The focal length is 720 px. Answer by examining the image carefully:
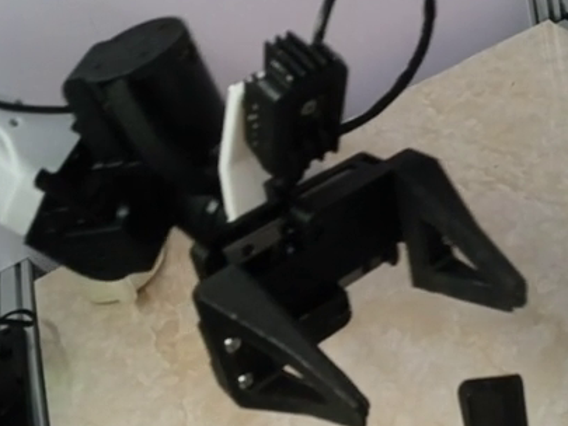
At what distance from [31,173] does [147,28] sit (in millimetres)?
102

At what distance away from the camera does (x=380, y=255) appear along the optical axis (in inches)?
13.30

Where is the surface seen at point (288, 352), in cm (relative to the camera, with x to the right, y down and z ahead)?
(0.1, 5.0, 25.6)

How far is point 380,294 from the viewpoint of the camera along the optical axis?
0.61m

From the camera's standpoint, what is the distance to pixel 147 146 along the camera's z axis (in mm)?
341

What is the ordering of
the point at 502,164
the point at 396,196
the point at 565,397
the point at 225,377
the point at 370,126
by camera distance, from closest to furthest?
1. the point at 225,377
2. the point at 396,196
3. the point at 565,397
4. the point at 502,164
5. the point at 370,126

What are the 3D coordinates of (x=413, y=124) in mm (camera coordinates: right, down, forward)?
(144, -99, 784)

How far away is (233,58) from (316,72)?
575 mm

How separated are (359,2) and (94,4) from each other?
30.4 cm

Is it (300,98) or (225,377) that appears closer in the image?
(300,98)

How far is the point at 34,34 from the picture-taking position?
714 millimetres

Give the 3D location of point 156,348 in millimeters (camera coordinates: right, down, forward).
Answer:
(-119, 126, 657)

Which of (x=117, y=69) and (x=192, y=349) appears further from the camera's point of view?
(x=192, y=349)

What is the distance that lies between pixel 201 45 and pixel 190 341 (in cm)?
33.2

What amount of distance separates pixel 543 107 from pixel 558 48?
120 mm

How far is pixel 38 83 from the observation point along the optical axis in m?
0.74

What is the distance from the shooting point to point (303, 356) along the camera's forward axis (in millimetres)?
254

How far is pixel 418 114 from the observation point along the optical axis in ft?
2.60

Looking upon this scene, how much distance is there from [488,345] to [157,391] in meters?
0.28

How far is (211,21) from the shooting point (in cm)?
77.1

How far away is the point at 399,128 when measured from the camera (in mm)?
786

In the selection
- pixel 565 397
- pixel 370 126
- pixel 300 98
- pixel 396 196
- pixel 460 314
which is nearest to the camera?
pixel 300 98
